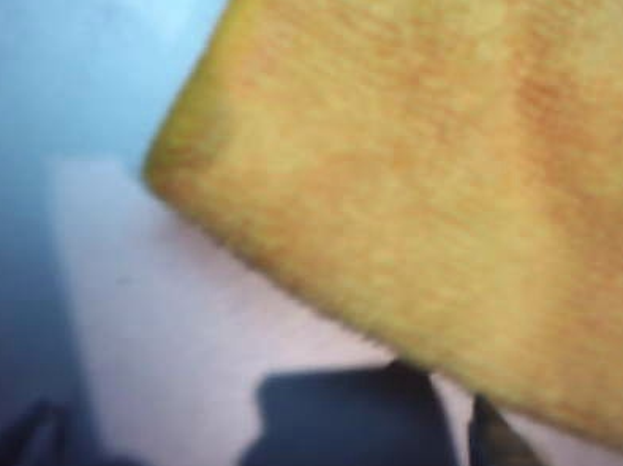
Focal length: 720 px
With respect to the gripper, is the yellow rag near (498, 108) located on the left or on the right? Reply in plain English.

Measured against the claw, the yellow rag near (498, 108) lies right.

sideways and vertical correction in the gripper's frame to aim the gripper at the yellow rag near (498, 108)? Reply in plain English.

Aligning the claw with the yellow rag near (498, 108) in gripper coordinates takes 0.033 m right and 0.033 m up.

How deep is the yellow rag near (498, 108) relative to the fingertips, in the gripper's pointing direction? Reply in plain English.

The fingertips would draw even with the yellow rag near (498, 108) after a forward move of 0.029 m.

